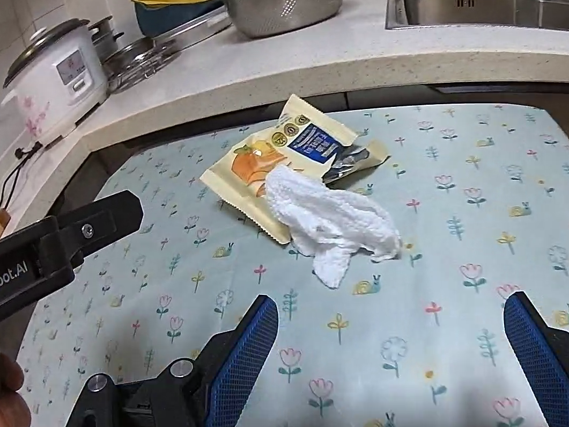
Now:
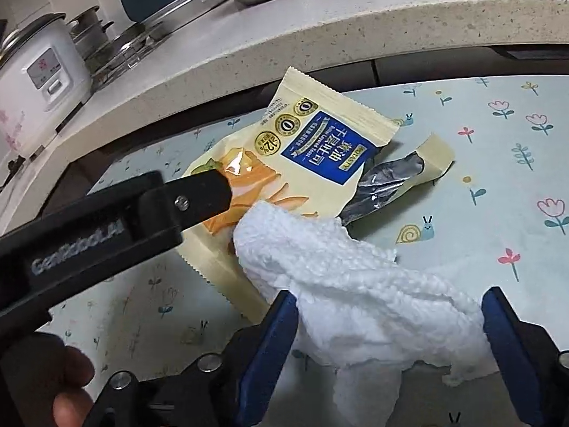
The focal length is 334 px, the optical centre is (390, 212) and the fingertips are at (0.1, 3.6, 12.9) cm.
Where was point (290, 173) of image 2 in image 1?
[293, 156]
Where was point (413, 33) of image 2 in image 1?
[372, 75]
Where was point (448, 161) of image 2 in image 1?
[385, 155]
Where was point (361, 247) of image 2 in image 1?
[332, 190]
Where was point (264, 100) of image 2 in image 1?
[269, 115]
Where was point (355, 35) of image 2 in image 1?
[334, 75]
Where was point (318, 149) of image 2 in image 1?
[309, 144]
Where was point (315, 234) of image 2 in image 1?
[308, 181]
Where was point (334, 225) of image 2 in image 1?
[318, 178]
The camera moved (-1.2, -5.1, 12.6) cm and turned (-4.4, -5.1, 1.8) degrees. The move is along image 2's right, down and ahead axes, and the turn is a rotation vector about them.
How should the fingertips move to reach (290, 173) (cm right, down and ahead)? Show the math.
Same point in image 1: (293, 156)
Lens distortion: small
Corrected for the turn = (293, 156) rotated by (4.4, 5.1, -1.8) degrees = (321, 133)
Disparity in y = 133 - 173 = -40 px
Pixels from centre = 133 - 212 = -79 px
Depth = (focal length * move down - pixels from centre * move ahead) / disparity = (334 * (-5.1) - (-79) * 12.6) / (-40) = (-1703.4 - (-995.4)) / (-40) = -708 / (-40) = 17.7 cm
Right of the camera: about -5.5 cm
Down from the camera: about -2.1 cm
Offset = (right, down, depth) - fingertips = (-5.5, -2.1, 17.7) - (0.1, 3.6, 12.9) = (-5.6, -5.7, 4.8) cm
Would the fingertips close on that exact spot? no
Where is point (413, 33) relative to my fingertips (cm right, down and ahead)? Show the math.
Same point in image 1: (372, 75)
Lens distortion: too large to triangulate
Estimated depth: about 23.2 cm
Right of the camera: about 1.8 cm
Down from the camera: about -13.9 cm
Offset = (right, down, depth) - fingertips = (1.8, -13.9, 23.2) - (0.1, 3.6, 12.9) = (1.7, -17.5, 10.3) cm
Would the fingertips close on that exact spot? no
